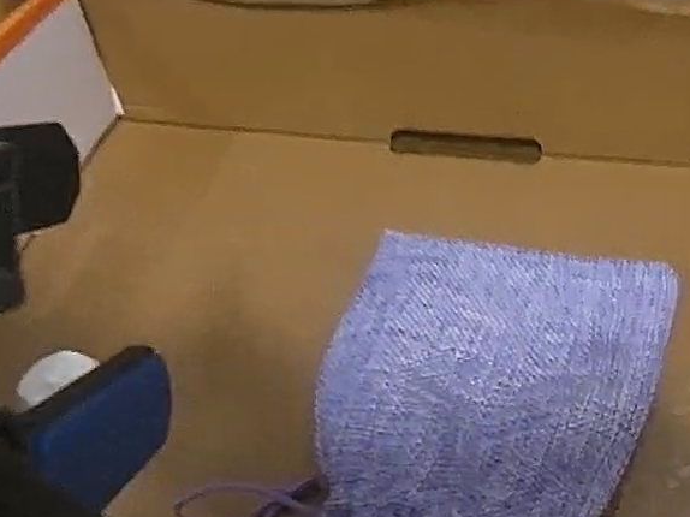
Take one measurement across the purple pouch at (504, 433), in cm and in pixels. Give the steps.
Real span ≈ 8.6 cm
Endpoints: (314, 412), (636, 448)
Span in the image = √((636 - 314)² + (448 - 412)²) = 324 px
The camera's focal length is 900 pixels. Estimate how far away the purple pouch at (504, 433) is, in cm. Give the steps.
Depth = focal length × real span / span in the image = 900 × 8.6 / 324 = 23.9 cm
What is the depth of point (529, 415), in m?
0.230
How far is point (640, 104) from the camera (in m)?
0.330
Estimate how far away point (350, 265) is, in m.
0.307
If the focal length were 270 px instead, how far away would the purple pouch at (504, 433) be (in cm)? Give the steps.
Depth = focal length × real span / span in the image = 270 × 8.6 / 324 = 7.2 cm
